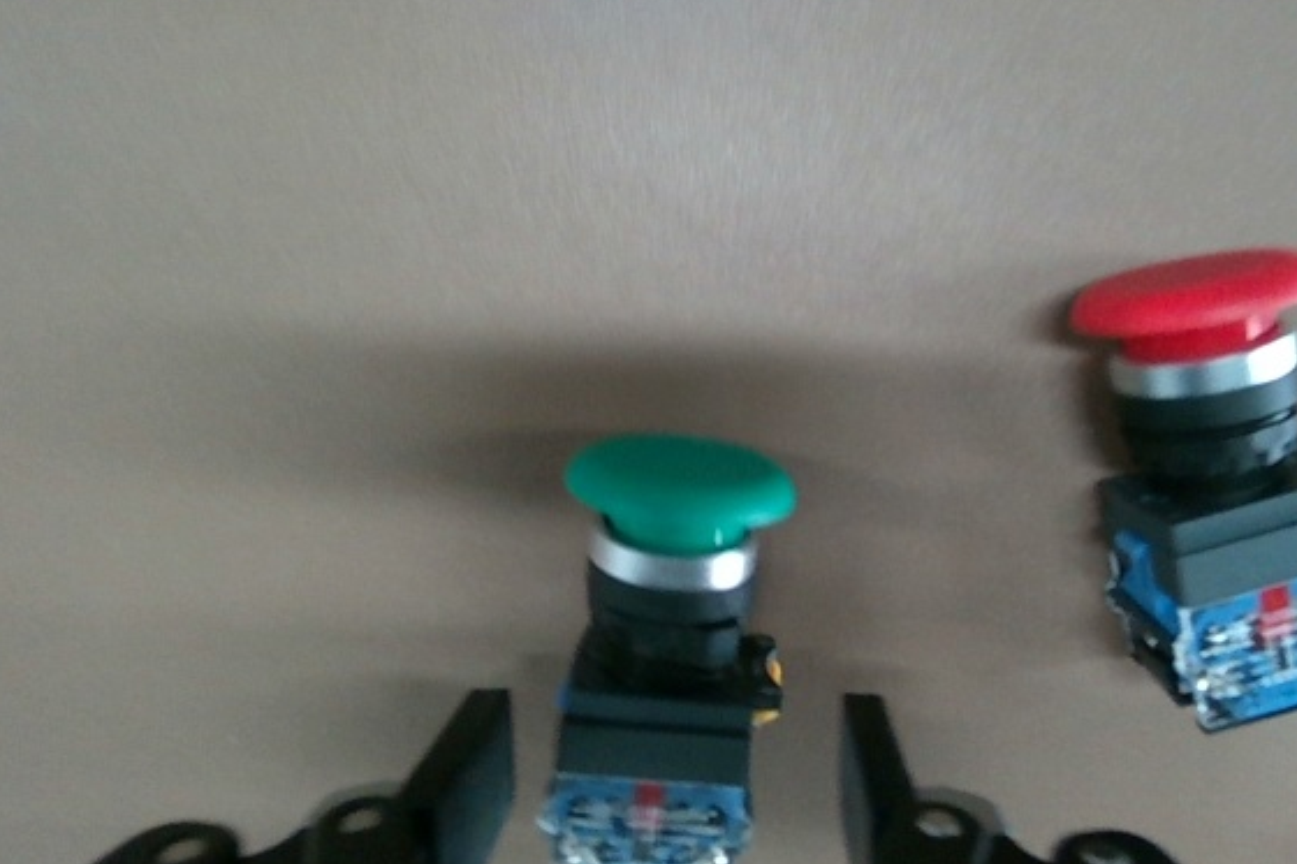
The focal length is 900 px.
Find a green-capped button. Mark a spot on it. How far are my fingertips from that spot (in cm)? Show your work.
Where the fingertips would meet: pixel (681, 740), depth ≈ 16.4 cm
Green-capped button: pixel (679, 496), depth ≈ 15.2 cm
Forward = object depth - fingertip depth = 15.2 - 16.4 = -1.2 cm
Right of the fingertips ≈ 0.1 cm
Down from the fingertips ≈ -4.6 cm
Straight-line distance = √(forward² + right² + down²) = √((-1.2)² + 0.1² + (-4.6)²) = 4.8 cm
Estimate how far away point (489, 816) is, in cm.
14.8
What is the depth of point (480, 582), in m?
0.17
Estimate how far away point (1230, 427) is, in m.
0.15
